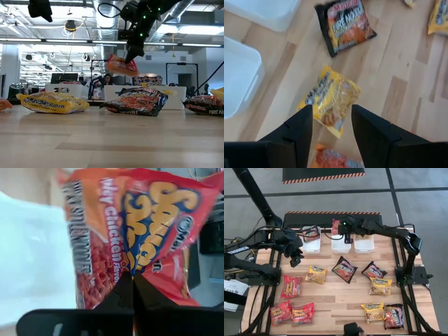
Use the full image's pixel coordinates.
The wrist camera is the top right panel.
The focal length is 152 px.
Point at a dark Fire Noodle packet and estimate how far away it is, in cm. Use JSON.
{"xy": [346, 26], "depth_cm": 37.2}
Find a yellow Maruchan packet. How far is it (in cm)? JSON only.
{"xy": [330, 100], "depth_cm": 33.7}
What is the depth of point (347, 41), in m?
0.385
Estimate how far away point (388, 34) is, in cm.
43.6
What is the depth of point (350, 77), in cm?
39.6
